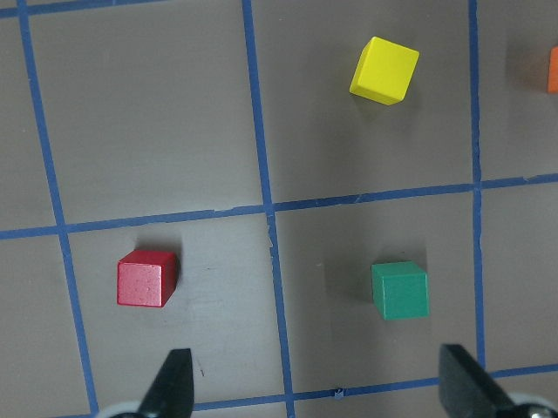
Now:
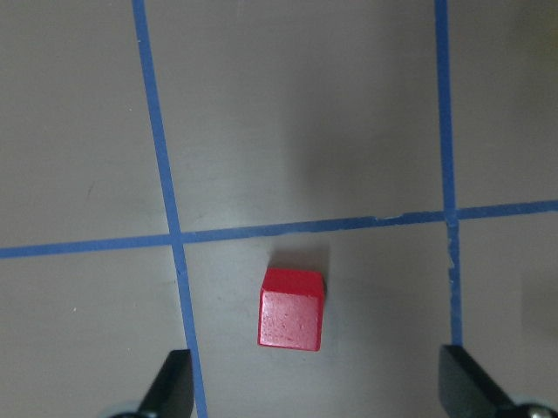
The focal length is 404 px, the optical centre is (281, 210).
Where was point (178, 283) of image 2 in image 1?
[64, 264]
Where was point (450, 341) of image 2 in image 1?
[274, 303]
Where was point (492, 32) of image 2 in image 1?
[286, 78]
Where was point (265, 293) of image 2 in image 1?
[121, 264]
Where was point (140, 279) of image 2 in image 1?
[34, 262]
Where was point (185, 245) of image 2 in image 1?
[69, 234]
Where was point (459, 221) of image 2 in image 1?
[275, 212]
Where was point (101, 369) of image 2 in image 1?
[3, 336]
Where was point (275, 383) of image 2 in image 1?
[144, 342]
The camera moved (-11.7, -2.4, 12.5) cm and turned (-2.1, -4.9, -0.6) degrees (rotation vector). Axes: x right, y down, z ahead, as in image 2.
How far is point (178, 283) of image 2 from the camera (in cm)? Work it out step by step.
Match in image 1: (64, 264)
Lens distortion: small
Without the rotation = (64, 264) rotated by (2.1, 4.9, 0.6) degrees = (107, 245)
Parallax in x = 107 - 178 = -71 px
Pixels from centre = 107 - 281 = -174 px
Depth = (focal length × move right - pixels from centre × move ahead) / parallax = (404 × (-11.7) - (-174) × 12.5) / (-71) = (-4726.8 - (-2175)) / (-71) = -2551.8 / (-71) = 35.9 cm
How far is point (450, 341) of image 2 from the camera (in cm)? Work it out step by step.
Match in image 1: (274, 303)
Lens distortion: small
Without the rotation = (274, 303) rotated by (2.1, 4.9, 0.6) degrees = (308, 288)
Parallax in x = 308 - 450 = -142 px
Pixels from centre = 308 - 281 = 27 px
Depth = (focal length × move right - pixels from centre × move ahead) / parallax = (404 × (-11.7) - 27 × 12.5) / (-142) = (-4726.8 - 337.5) / (-142) = -5064.3 / (-142) = 35.7 cm
